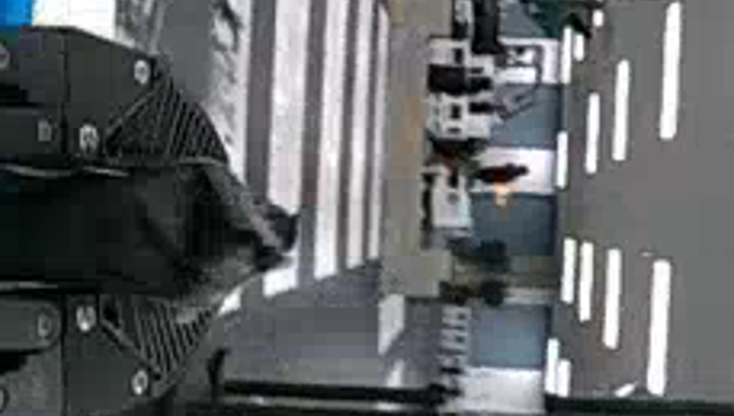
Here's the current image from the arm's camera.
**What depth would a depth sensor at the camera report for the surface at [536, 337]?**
About 11.96 meters

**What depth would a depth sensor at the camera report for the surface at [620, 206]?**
About 8.07 meters

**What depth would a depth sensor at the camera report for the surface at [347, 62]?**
About 4.78 meters

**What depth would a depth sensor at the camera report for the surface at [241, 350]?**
About 2.90 meters

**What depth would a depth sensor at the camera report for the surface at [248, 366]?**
About 2.96 meters

